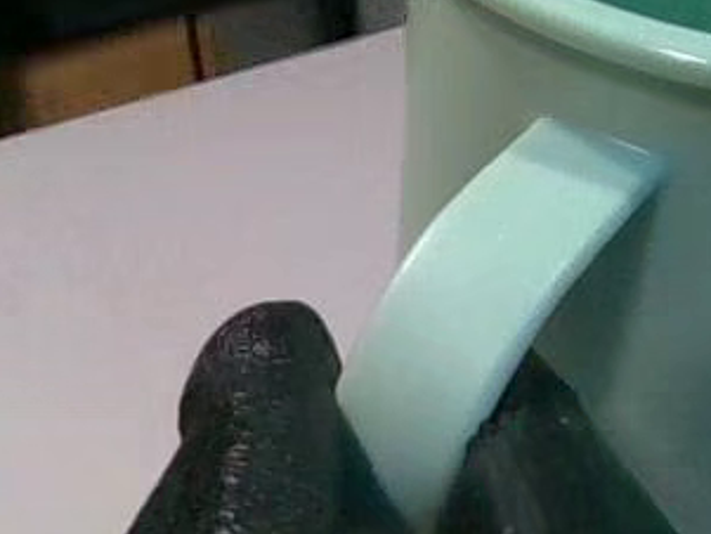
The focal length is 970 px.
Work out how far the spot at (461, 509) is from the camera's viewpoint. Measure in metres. 0.071 metres
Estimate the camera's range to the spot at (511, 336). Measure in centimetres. 7.4 centimetres
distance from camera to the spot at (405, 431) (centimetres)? 7.4 centimetres
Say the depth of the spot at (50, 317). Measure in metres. 0.420 metres
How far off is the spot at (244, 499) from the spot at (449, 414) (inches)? 0.7 inches
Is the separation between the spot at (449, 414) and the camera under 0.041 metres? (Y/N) N
